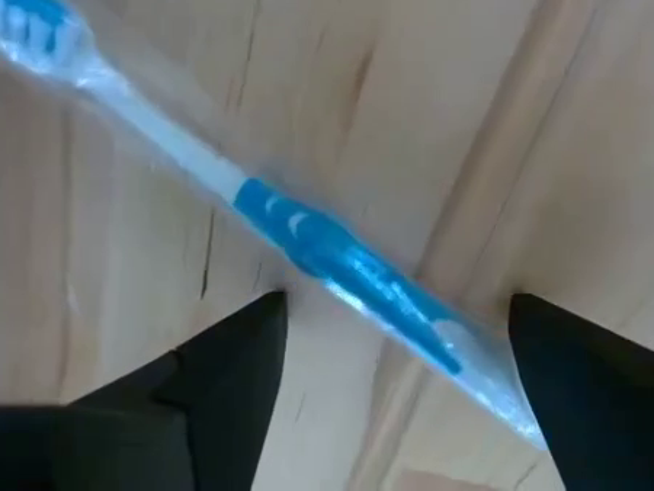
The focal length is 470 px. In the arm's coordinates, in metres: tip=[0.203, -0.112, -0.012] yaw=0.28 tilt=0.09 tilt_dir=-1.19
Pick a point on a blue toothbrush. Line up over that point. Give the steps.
Blue toothbrush: pixel (313, 249)
Going straight down, the gripper lands at: (400, 310)
Gap right in the picture ~ -0.019 m
Gap up in the picture ~ 0.017 m
Picture right, in the arm's axes = (cos(yaw), sin(yaw)) = (cos(0.28), sin(0.28)) = (0.961, 0.276)
Picture up, in the arm's axes = (-sin(yaw), cos(yaw)) = (-0.276, 0.961)
Move = gap right * picture right + gap up * picture up = -0.019 * (0.961, 0.276) + 0.017 * (-0.276, 0.961) = (-0.023, 0.011) m
Goal = tip + move = (0.203, -0.112) + (-0.023, 0.011) = (0.180, -0.101) m
Distance to move = sqrt((-0.023)**2 + 0.011**2) = 0.025 m
Lined up before moving (within 0.02 m)? 0.025 >= 0.02, so no
